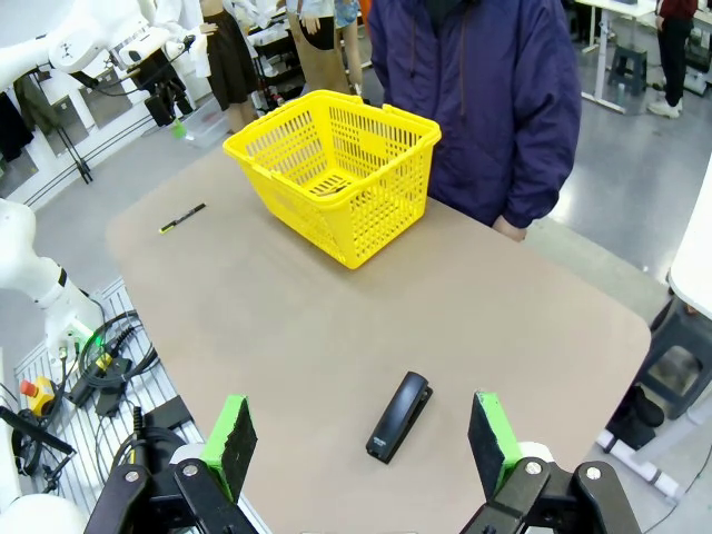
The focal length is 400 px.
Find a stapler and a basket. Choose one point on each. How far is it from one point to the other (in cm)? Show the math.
Stapler: at (401, 416), depth ≈ 47.0 cm
Basket: at (330, 174), depth ≈ 90.1 cm
Offset in the image plane ≈ 42.1 cm
Depth offset = 90.1 - 47.0 = 43.1 cm
Total distance = √(offset in the image plane² + depth offset²) = √(42.1² + 43.1²) = 60.2 cm
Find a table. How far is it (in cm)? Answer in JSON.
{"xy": [333, 333], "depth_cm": 62.8}
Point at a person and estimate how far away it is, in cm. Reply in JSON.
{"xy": [480, 99], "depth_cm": 61.7}
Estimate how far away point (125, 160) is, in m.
3.489
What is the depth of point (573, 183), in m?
2.079
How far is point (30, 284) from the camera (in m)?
0.731
